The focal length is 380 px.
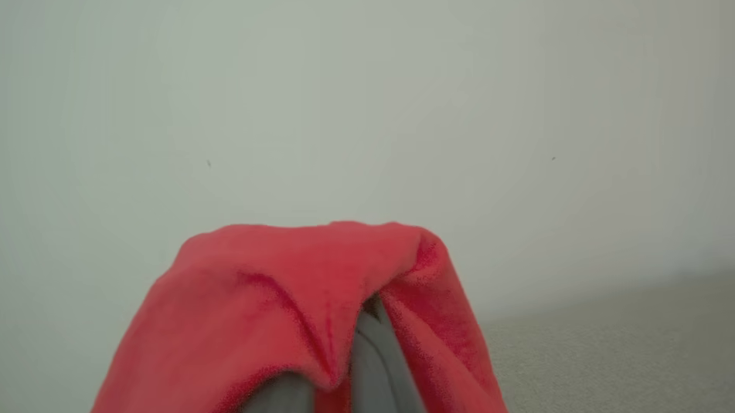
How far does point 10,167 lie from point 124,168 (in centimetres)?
14.3

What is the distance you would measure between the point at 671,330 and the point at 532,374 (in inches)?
8.13

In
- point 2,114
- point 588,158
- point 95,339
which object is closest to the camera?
point 2,114

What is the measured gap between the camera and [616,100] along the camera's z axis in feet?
2.079

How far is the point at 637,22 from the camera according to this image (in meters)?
0.614

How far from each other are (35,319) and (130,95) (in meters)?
0.353

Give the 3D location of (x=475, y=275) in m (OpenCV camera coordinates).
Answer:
(0.180, 0.116, 0.644)

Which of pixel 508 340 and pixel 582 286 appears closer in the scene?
pixel 508 340

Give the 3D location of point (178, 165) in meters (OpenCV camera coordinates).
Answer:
(-0.259, -0.056, 0.511)

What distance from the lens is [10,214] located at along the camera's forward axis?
1.546 ft

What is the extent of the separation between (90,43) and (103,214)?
21.9cm

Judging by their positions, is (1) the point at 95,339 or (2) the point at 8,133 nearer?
(2) the point at 8,133

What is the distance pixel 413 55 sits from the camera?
55.4 centimetres

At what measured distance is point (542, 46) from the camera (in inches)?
23.26

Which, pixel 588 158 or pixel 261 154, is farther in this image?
pixel 588 158

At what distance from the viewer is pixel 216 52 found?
19.61 inches

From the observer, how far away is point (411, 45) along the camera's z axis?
1.807 feet

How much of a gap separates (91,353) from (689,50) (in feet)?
3.436

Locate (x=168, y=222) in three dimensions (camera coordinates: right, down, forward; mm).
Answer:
(-280, 23, 520)

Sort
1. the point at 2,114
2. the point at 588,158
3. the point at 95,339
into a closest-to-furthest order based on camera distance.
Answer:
the point at 2,114, the point at 95,339, the point at 588,158

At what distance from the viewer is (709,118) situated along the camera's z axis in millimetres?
679

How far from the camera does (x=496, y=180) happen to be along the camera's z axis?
0.618 metres

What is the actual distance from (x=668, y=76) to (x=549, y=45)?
0.222 meters
